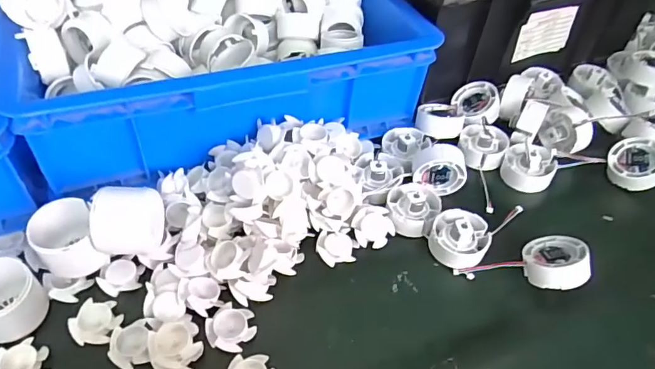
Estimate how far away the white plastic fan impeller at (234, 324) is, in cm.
41.5
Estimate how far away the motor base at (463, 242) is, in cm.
47.2
